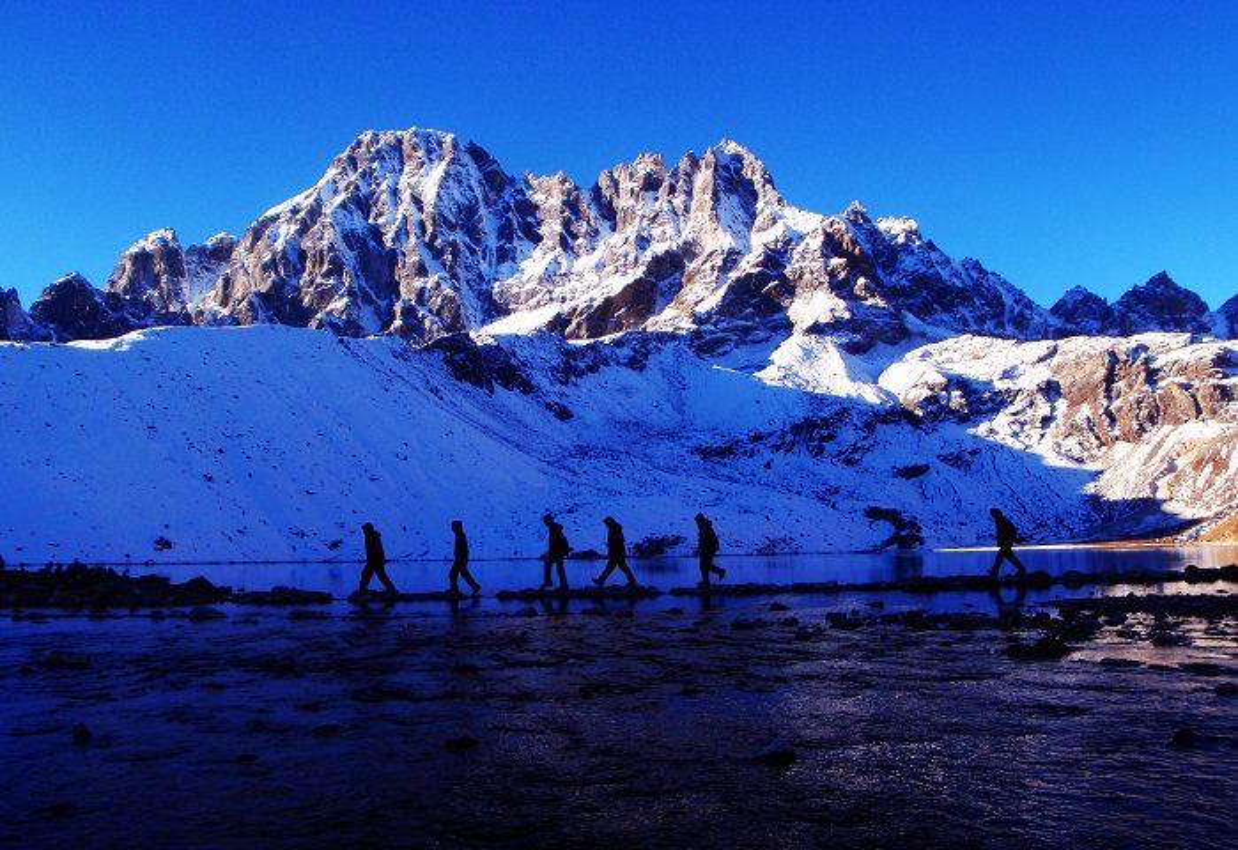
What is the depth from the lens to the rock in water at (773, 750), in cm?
721.1
